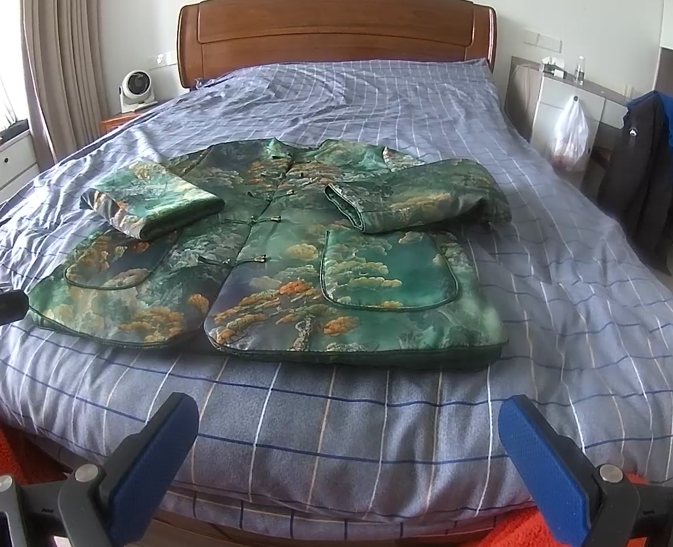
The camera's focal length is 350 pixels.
[request] Tell me if the spot at (366,522) is nearer to the camera than 0.2 meters. Write 1 for yes and 0 for no.
[reply] 0
[request] How far is the spot at (204,89) from me, looking through this camera? I need it in metres. Leave out the unit.
[reply] 1.74
[request] How far are the spot at (489,336) and the spot at (204,89) from each other? I need it in metres. Leave out the unit.
[reply] 2.04
